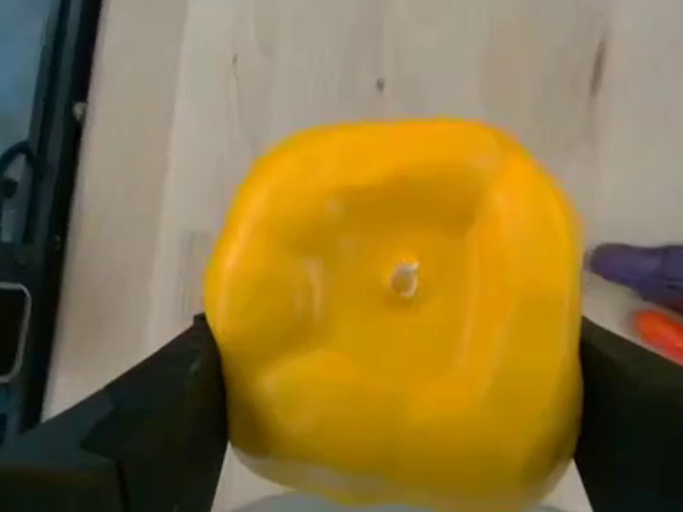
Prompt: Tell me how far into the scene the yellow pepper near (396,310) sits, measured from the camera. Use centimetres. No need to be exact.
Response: 9

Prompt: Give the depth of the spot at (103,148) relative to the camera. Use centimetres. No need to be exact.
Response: 27

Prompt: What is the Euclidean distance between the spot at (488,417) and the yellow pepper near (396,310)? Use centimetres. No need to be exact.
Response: 2

